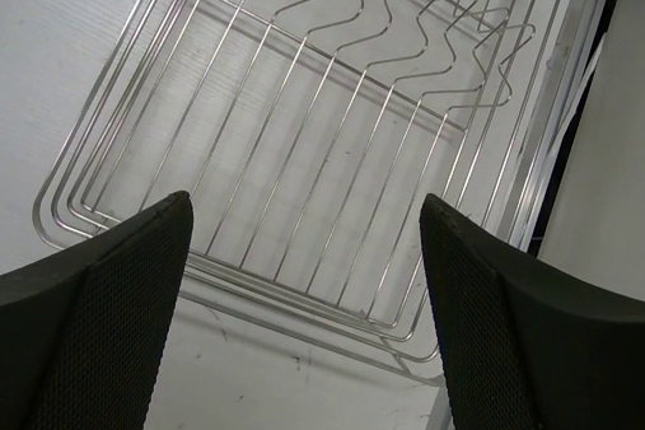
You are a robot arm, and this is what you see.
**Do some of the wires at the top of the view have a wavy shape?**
Yes, they do.

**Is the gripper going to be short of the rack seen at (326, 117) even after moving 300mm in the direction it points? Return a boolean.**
false

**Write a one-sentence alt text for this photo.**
A robot gripper's two dark fingers reach over an empty metal wire rack resting on a pale surface.

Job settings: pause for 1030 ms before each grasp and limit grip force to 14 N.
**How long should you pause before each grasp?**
I should pause for 1030 ms before each grasp.

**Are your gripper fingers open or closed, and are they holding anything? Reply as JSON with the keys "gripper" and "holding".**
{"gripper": "open", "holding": null}

